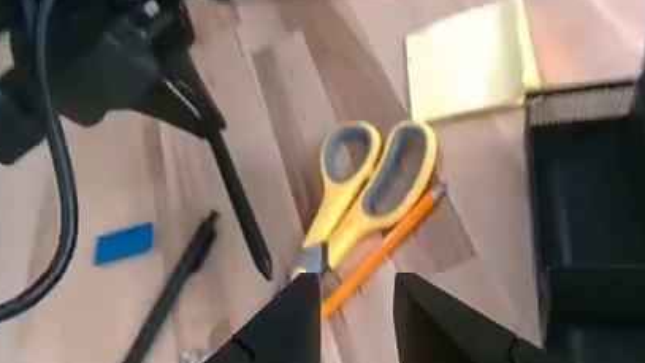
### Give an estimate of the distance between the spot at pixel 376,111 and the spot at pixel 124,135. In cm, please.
approx 20.8 cm

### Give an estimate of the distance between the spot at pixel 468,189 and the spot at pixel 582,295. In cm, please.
approx 9.4 cm

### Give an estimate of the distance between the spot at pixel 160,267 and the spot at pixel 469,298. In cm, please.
approx 19.5 cm

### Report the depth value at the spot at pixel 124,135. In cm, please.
Estimated at 41.2 cm.

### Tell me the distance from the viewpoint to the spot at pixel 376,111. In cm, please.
Somewhere near 34.0 cm.

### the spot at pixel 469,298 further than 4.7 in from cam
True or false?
true

